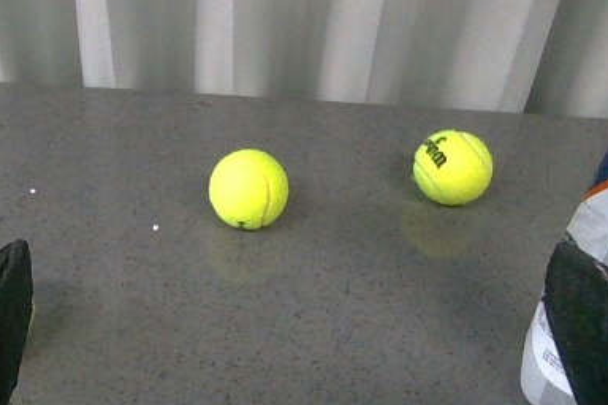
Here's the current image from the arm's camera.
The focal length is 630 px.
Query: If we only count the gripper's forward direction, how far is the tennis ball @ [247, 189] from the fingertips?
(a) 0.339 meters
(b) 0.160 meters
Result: (a) 0.339 meters
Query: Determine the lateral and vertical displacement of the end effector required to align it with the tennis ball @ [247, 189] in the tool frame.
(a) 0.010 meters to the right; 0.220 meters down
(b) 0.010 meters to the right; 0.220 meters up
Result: (a) 0.010 meters to the right; 0.220 meters down
